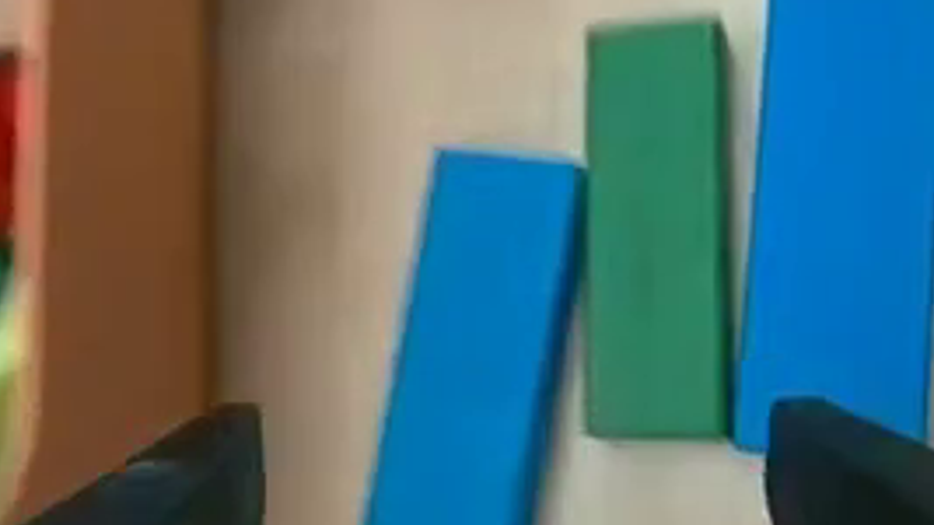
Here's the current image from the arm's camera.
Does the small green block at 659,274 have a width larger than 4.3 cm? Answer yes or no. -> No.
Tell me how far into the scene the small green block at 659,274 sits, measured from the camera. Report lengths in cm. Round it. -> About 20 cm.
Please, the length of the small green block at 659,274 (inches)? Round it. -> Probably 3 in.
